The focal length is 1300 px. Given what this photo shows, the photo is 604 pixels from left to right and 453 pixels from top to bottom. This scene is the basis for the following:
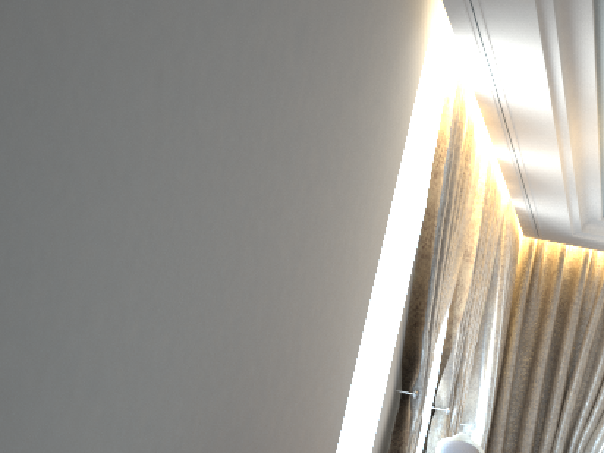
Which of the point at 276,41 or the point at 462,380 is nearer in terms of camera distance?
the point at 276,41

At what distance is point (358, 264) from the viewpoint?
9120 millimetres

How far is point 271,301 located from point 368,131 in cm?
189

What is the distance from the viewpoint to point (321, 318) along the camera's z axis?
8.39 meters

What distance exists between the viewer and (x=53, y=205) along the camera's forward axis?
14.9ft

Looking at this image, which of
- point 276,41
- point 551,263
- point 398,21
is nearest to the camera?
point 276,41

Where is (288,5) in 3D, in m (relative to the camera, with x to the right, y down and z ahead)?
(-0.06, -1.10, 6.57)

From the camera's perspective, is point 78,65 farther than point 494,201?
No

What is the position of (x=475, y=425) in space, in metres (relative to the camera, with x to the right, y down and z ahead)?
(2.16, 2.48, 15.96)

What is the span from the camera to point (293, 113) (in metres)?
7.00

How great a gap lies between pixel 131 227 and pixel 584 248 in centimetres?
1279

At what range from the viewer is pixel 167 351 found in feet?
19.1

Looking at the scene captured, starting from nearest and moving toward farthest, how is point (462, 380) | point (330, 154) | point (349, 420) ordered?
point (330, 154)
point (349, 420)
point (462, 380)

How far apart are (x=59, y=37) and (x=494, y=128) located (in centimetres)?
825

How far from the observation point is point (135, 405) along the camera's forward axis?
18.3 feet

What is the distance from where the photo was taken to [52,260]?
4586mm

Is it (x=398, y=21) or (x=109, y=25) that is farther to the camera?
(x=398, y=21)

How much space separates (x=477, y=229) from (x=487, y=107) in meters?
2.03

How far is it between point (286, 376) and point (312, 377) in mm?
662

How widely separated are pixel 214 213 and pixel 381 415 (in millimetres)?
5317

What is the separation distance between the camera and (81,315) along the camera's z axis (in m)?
4.90

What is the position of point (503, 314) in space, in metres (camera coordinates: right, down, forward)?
(2.54, 1.11, 16.20)

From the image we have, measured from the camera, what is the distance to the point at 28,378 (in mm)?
4577
